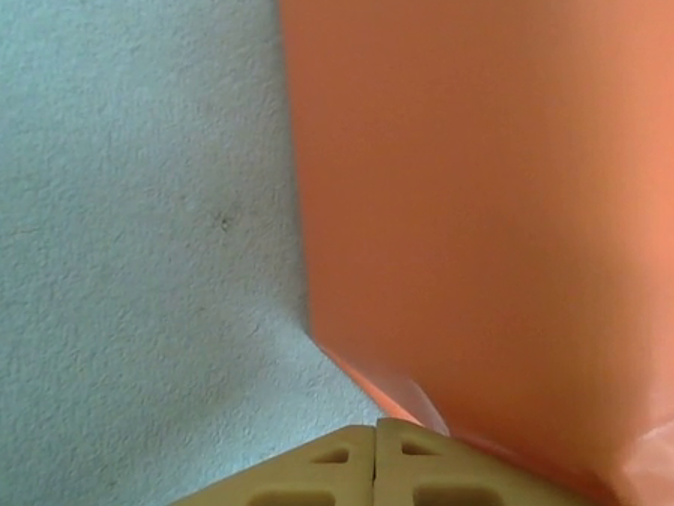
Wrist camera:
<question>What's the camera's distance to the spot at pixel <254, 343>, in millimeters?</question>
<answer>It's roughly 113 millimeters from the lens.</answer>
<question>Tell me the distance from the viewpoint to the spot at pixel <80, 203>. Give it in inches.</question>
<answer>3.9 inches from the camera.</answer>
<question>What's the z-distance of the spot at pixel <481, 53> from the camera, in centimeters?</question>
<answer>Approximately 6.5 centimeters.</answer>
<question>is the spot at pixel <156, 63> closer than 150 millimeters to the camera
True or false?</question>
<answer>true</answer>
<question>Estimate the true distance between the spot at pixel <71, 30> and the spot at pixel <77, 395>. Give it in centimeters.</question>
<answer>roughly 6.0 centimeters</answer>
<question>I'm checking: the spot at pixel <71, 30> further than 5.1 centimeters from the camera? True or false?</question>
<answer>true</answer>
